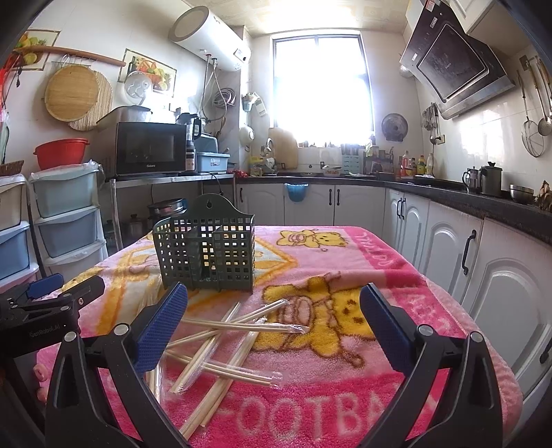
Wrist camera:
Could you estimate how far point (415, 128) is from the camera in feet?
Roughly 5 feet from the viewpoint.
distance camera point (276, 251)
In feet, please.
About 2 feet from the camera.
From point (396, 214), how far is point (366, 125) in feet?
Straight line: 4 feet.
